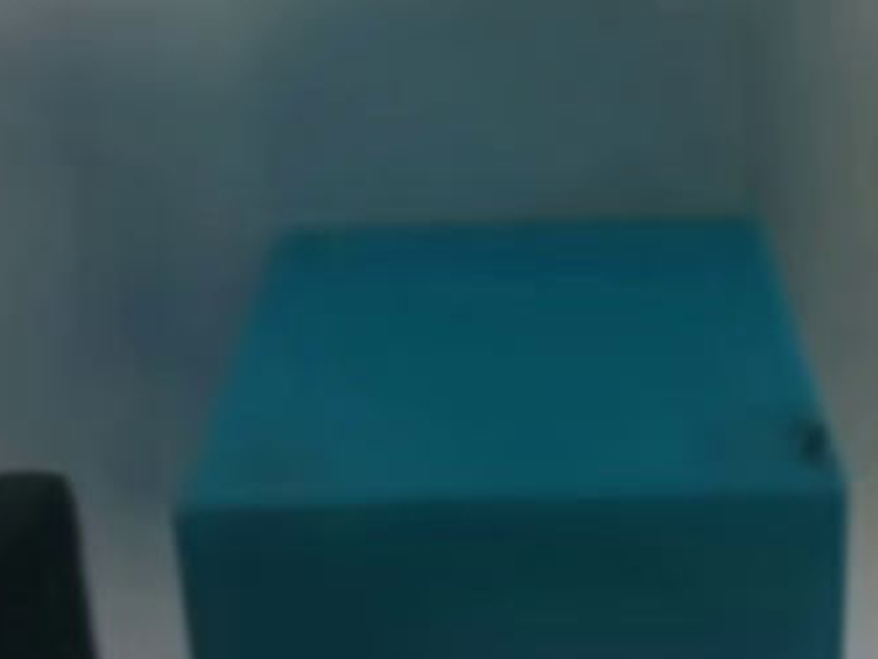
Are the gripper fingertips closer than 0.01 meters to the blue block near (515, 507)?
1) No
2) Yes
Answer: 1
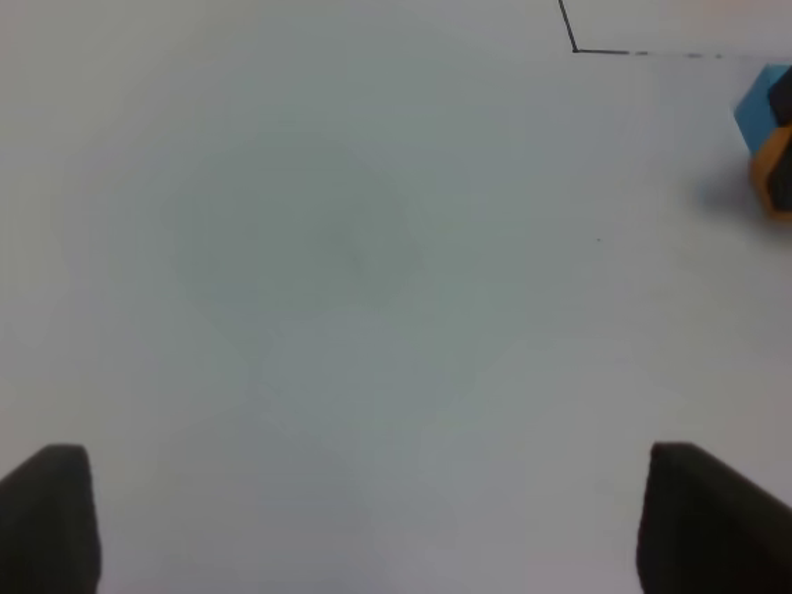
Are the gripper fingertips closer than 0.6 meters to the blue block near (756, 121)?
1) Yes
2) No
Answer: 1
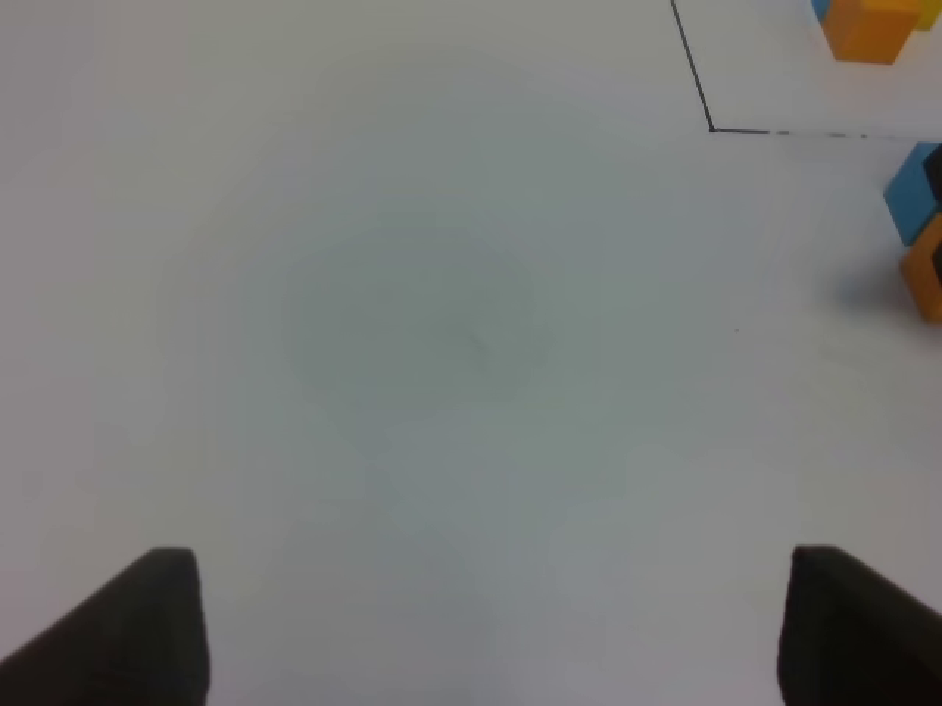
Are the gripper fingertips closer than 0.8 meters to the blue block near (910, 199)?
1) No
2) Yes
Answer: 2
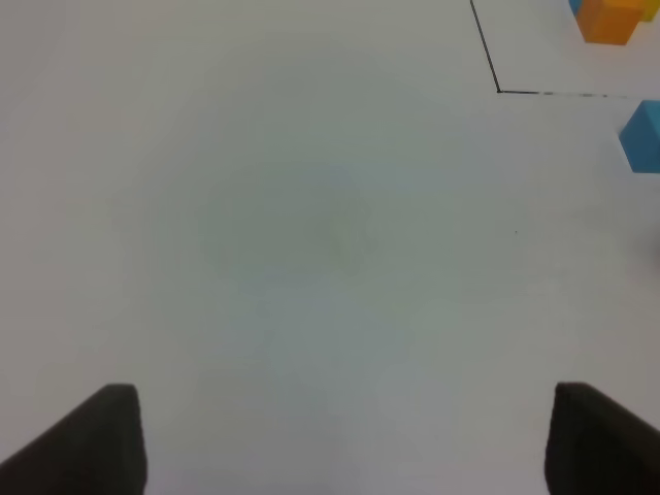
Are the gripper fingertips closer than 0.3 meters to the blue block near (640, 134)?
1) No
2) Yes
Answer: 1
